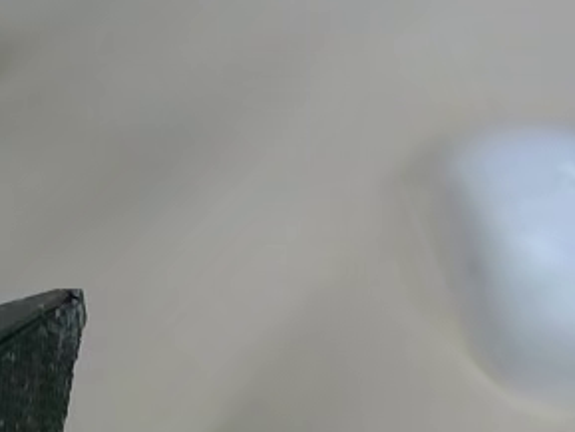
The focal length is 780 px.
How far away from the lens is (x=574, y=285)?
0.158 meters

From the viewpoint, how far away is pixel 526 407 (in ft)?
0.527

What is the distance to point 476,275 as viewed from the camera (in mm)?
172

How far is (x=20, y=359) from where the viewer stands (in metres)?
0.078

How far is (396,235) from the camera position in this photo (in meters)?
0.193

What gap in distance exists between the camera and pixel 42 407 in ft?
0.278
